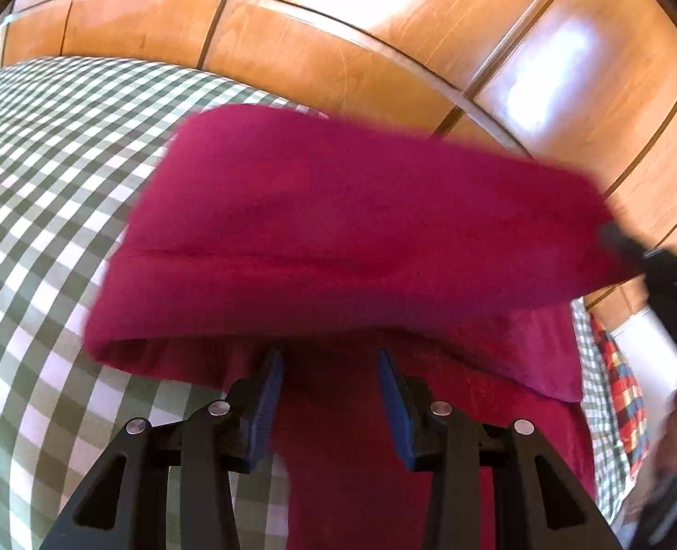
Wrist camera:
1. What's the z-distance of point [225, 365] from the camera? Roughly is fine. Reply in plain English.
Along the camera's viewing axis, point [225, 365] is 11 cm out.
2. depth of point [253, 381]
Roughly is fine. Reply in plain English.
The range from the camera to point [253, 381] is 9 cm.
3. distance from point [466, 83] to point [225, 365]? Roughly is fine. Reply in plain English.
The segment joining point [466, 83] and point [225, 365] has a length of 45 cm.
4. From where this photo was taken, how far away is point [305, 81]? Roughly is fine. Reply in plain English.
The camera sees point [305, 81] at a depth of 35 cm.
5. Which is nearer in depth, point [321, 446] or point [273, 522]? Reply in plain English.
Of point [321, 446] and point [273, 522], the one in front from the camera's view is point [273, 522].
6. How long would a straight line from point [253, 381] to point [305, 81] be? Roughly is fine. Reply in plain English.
As the crow flies, point [253, 381] to point [305, 81] is 41 cm.
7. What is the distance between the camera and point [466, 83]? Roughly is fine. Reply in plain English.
From the lens, point [466, 83] is about 32 cm away.
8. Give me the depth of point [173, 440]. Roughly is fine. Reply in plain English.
Point [173, 440] is at a depth of 6 cm.
